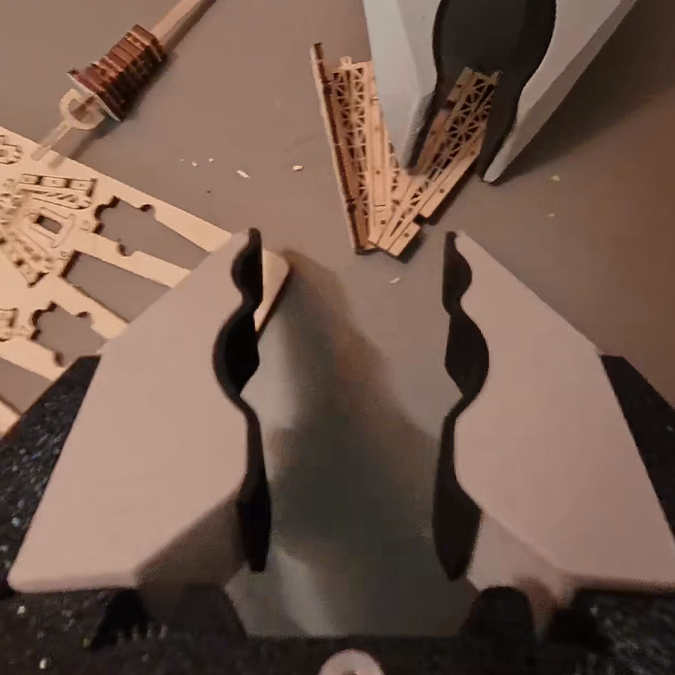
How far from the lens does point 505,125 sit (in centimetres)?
13.4

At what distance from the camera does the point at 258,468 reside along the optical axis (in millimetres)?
78

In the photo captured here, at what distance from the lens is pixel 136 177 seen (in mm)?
178

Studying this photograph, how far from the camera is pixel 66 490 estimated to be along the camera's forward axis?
2.94 inches

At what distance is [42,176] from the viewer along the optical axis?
0.599ft

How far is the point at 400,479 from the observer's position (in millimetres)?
145

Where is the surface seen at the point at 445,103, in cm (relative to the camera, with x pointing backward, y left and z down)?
(-15.8, -3.2, -6.8)

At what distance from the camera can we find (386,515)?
0.474ft

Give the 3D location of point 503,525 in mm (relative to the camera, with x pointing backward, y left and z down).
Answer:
(-69, -20, 22)

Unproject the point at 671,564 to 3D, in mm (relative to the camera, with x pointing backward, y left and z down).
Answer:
(-65, -38, 25)

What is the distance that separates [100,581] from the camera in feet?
0.214

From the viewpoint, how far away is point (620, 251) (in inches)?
5.61
